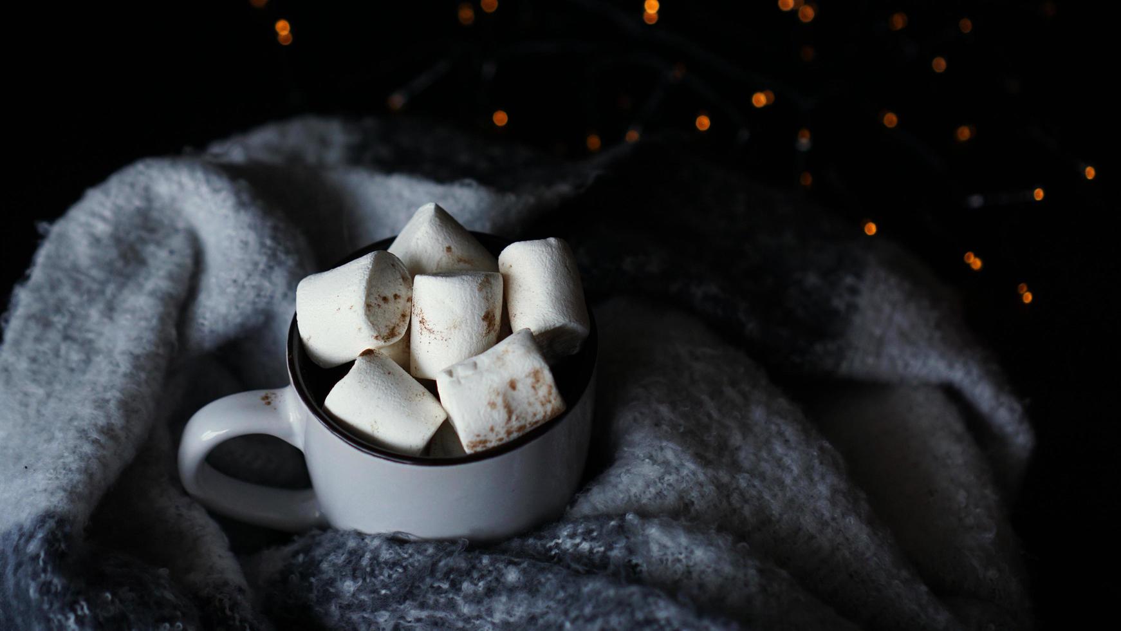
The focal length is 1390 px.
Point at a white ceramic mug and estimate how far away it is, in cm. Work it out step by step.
Position in the image: (385, 473)
Edges: (179, 460), (583, 463)
Size in pixels = √((583 − 179)² + (463 − 460)²) = 404 px
True size ≈ 11.7 cm
Distance from the camera = focal length × true size / size in pixels = 1390 × 11.7 / 404 = 40.3 cm
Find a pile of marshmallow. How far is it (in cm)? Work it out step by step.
Position in the image: (444, 337)
Edges: (305, 349), (587, 320)
Size in pixels = √((587 − 305)² + (349 − 320)²) = 283 px
True size ≈ 8.0 cm
Distance from the camera = focal length × true size / size in pixels = 1390 × 8.0 / 283 = 39.3 cm
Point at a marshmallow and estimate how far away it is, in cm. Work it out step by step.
Position in the image: (499, 393)
Edges: (450, 420), (547, 366)
Size in pixels = √((547 − 450)² + (420 − 366)²) = 111 px
True size ≈ 3.1 cm
Distance from the camera = focal length × true size / size in pixels = 1390 × 3.1 / 111 = 38.8 cm
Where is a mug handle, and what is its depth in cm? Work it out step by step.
Position in the image: (240, 491)
Edges: (217, 400), (288, 531)
Size in pixels = √((288 − 217)² + (531 − 400)²) = 149 px
True size ≈ 4.5 cm
Distance from the camera = focal length × true size / size in pixels = 1390 × 4.5 / 149 = 42.0 cm
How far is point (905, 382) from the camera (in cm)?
52.4
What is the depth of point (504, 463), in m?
0.385
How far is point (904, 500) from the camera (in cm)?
48.2
